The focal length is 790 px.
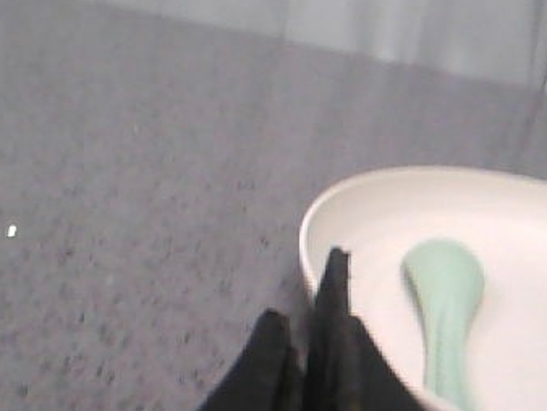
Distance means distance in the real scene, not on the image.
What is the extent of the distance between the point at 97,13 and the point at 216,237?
0.427 metres

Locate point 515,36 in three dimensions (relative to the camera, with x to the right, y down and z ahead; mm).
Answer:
(234, -164, 754)

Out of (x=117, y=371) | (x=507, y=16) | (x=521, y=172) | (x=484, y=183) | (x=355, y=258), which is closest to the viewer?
(x=117, y=371)

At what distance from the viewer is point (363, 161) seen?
49.9 centimetres

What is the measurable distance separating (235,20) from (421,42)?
0.598ft

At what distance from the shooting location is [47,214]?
1.172 feet

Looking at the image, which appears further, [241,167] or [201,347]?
[241,167]

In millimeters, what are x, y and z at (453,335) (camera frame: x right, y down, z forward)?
(69, 50, 303)

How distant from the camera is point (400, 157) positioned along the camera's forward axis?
20.24 inches

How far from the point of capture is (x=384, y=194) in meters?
0.381

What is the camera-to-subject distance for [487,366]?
0.300 metres

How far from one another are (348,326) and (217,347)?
0.594 ft

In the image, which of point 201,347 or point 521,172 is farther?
point 521,172

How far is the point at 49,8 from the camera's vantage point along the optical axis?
0.712m

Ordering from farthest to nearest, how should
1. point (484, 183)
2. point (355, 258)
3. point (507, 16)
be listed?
point (507, 16), point (484, 183), point (355, 258)

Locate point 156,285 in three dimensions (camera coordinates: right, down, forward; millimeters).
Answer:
(-46, 32, 317)

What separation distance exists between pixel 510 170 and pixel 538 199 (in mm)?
124

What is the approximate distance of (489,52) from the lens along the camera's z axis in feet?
2.500

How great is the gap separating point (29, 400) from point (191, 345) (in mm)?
59

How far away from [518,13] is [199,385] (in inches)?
23.56

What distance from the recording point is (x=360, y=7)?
757 millimetres

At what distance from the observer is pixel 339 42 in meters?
0.772

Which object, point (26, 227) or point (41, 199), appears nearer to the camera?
point (26, 227)
